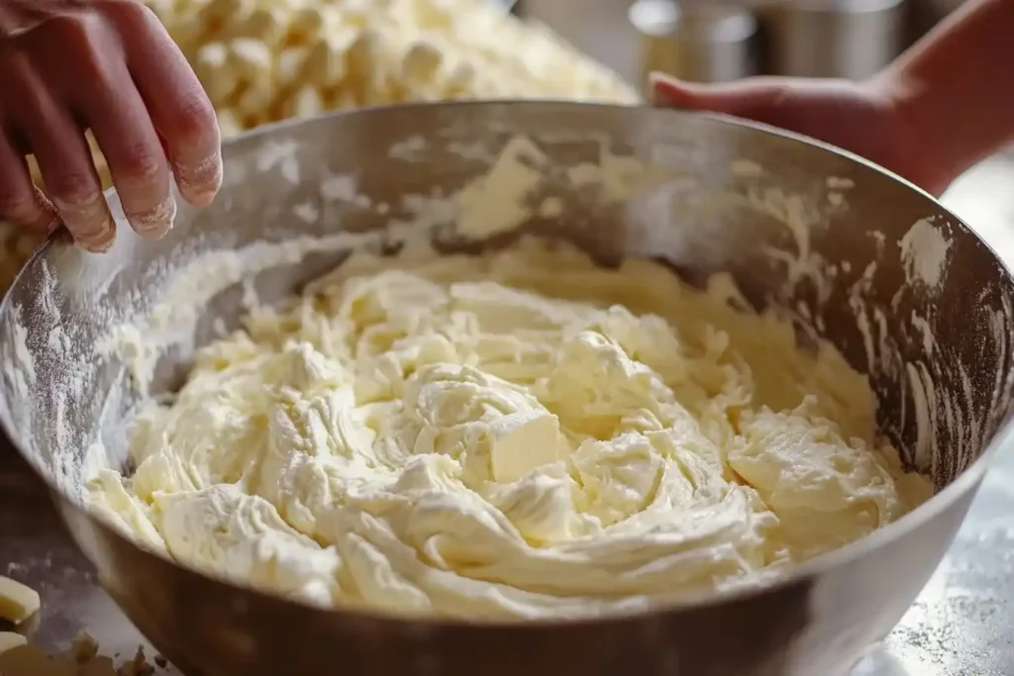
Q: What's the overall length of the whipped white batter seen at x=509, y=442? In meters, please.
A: 0.29 meters
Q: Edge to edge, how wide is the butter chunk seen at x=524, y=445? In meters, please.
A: 0.03 meters
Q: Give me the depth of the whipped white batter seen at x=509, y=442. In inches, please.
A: 22 inches
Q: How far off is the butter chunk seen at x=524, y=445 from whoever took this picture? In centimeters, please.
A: 55 centimeters
